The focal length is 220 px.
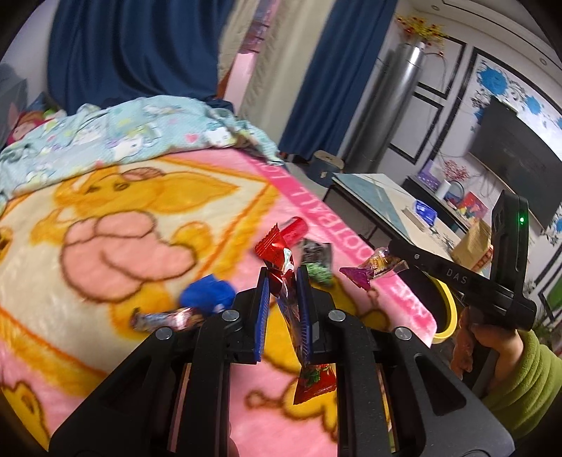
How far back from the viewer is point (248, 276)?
0.243m

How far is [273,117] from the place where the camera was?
1.600m

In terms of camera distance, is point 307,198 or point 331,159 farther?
point 331,159

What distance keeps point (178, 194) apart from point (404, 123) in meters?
2.551

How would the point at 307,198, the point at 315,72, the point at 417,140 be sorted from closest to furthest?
the point at 307,198 < the point at 315,72 < the point at 417,140

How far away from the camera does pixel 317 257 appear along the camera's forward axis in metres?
0.281

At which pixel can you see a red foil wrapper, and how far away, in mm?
[312, 382], 91 mm

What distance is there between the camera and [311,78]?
1519 millimetres

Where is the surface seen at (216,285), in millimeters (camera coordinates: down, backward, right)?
(58, -192, -60)

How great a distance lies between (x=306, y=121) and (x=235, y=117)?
58.75 inches

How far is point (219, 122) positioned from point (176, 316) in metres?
0.467

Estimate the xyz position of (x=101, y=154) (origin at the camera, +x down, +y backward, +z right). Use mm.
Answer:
(-127, -279, -328)

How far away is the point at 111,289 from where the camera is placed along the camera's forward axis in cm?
16.2

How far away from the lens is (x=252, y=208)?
348mm

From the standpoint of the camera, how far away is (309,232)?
34.7cm

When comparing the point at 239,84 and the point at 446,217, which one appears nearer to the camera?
the point at 239,84

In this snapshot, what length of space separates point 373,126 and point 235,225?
7.472 ft

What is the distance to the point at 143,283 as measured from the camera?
185mm
